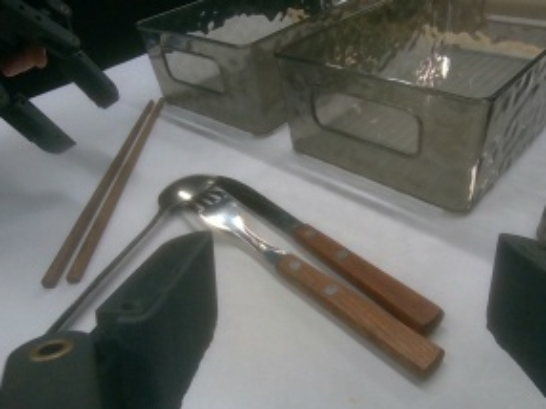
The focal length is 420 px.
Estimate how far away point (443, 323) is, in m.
0.201
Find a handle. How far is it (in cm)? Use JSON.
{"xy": [409, 348], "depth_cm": 18.2}
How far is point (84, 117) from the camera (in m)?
0.419
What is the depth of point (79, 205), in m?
0.307
